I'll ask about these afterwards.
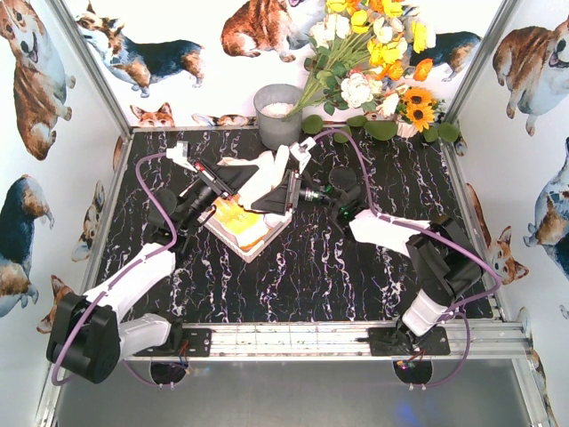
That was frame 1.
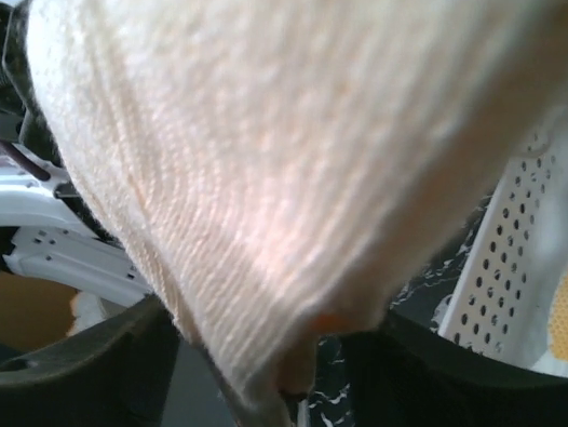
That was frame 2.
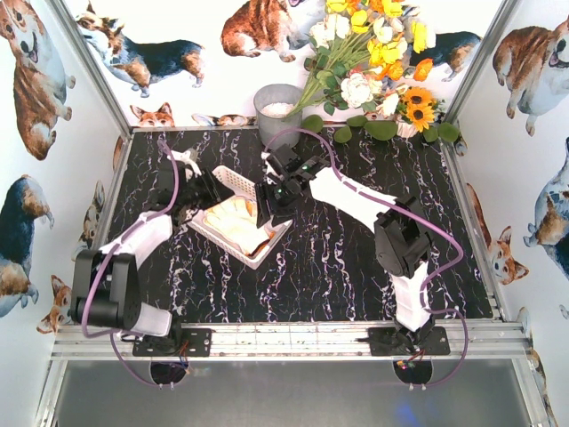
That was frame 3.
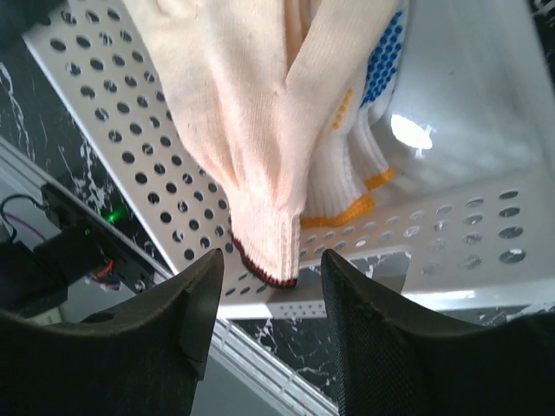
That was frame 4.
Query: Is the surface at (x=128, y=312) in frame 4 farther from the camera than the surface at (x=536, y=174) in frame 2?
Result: No.
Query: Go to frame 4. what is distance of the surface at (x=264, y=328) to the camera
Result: Roughly 35.7 centimetres.
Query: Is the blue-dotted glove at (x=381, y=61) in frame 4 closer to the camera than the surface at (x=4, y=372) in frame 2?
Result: No.
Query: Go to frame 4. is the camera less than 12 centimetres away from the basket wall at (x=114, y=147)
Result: No.
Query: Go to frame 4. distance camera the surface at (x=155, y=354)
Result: Roughly 6.5 centimetres.
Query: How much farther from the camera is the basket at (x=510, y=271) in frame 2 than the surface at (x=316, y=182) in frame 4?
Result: 15.1 centimetres.
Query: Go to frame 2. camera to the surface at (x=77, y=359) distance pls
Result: Roughly 7.4 centimetres.
